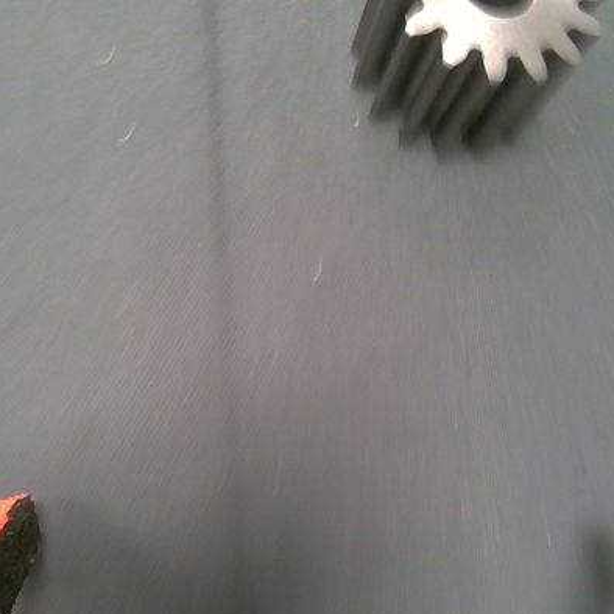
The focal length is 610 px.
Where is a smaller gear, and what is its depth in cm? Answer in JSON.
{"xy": [474, 64], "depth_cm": 11.1}
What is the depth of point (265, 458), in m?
0.116
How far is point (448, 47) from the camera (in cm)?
10.6
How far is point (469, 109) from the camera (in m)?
0.122
